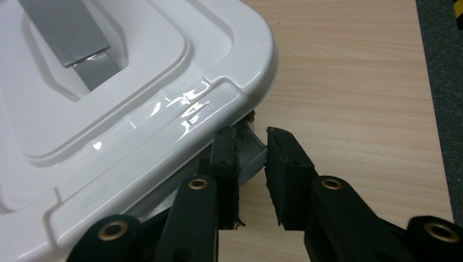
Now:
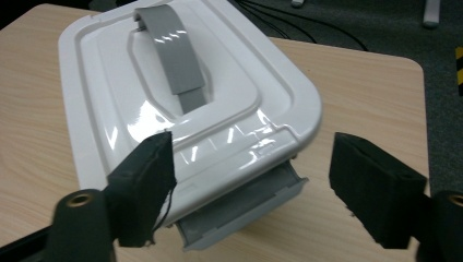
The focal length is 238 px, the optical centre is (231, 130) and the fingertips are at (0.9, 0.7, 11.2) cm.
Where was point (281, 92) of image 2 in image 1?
[217, 33]
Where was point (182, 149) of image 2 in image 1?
[94, 137]
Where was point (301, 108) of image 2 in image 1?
[245, 49]
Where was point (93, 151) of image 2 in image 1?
out of view
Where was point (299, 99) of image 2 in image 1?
[241, 38]
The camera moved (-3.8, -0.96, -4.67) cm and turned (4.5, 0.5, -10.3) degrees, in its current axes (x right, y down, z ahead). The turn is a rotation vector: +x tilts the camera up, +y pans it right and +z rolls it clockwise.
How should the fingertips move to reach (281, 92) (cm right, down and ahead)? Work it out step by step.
Match in image 1: (217, 33)
Lens distortion: small
Corrected for the turn = (217, 33) rotated by (-4.5, -0.5, 10.3) degrees = (231, 53)
Shift in x = 231 - 281 = -50 px
Pixels from centre = 231 - 231 = 0 px
Depth = (focal length · move right - pixels from centre · move ahead) / shift = (238 · (-3.8) - 0 · (-4.67)) / (-50) = (-904.4 - 0) / (-50) = -904.4 / (-50) = 18.1 cm
Right of the camera = (x - centre x) · depth / focal length = (281 - 231) · 18.1 / 238 = 3.8 cm
Down from the camera = (y - centre y) · depth / focal length = (92 - 130) · 18.1 / 238 = -2.9 cm
From the fingertips = (right, down, depth) - fingertips = (3.8, -2.9, 18.1) - (0.9, 0.7, 11.2) = (2.9, -3.6, 6.9) cm
Between the fingers? no
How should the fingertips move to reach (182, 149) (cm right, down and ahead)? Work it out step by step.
Match in image 1: (94, 137)
Lens distortion: small
Corrected for the turn = (94, 137) rotated by (-4.5, -0.5, 10.3) degrees = (90, 131)
Shift in x = 90 - 182 = -92 px
Pixels from centre = 90 - 231 = -141 px
Depth = (focal length · move right - pixels from centre · move ahead) / shift = (238 · (-3.8) - (-141) · (-4.67)) / (-92) = (-904.4 - 658.47) / (-92) = -1562.87 / (-92) = 17.0 cm
Right of the camera = (x - centre x) · depth / focal length = (182 - 231) · 17.0 / 238 = -3.5 cm
Down from the camera = (y - centre y) · depth / focal length = (149 - 130) · 17.0 / 238 = 1.4 cm
From the fingertips = (right, down, depth) - fingertips = (-3.5, 1.4, 17.0) - (0.9, 0.7, 11.2) = (-4.4, 0.7, 5.8) cm
Between the fingers? no
